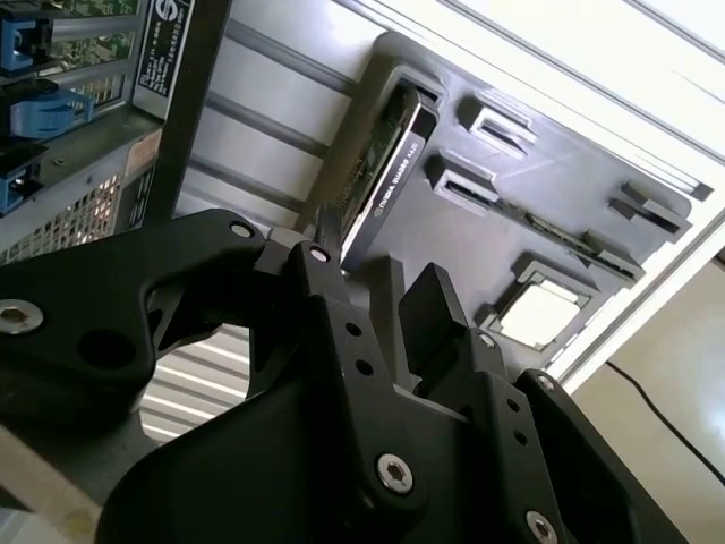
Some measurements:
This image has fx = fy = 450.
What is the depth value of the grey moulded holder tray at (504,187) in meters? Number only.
0.268
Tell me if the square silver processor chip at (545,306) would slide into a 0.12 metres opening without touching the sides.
Yes
